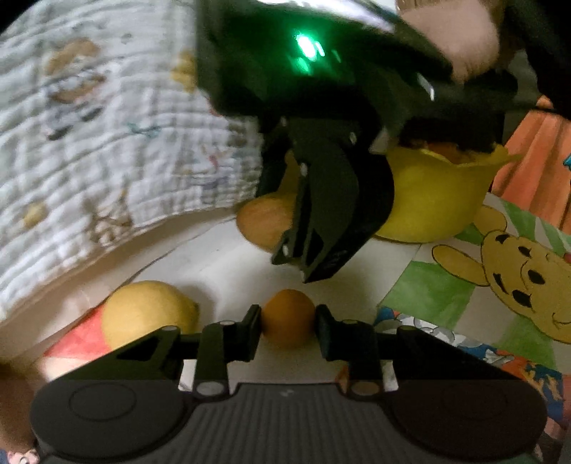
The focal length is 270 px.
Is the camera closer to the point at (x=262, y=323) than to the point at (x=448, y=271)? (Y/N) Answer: Y
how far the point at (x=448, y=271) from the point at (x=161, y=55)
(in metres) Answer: 0.265 meters
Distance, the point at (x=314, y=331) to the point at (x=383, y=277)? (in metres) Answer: 0.084 meters
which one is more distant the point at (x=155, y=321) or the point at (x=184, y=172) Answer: the point at (x=184, y=172)
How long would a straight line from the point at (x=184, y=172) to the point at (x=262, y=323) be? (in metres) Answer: 0.104 meters
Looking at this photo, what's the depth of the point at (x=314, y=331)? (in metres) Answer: 0.148 meters
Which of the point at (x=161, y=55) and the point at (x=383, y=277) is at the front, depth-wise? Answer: the point at (x=161, y=55)
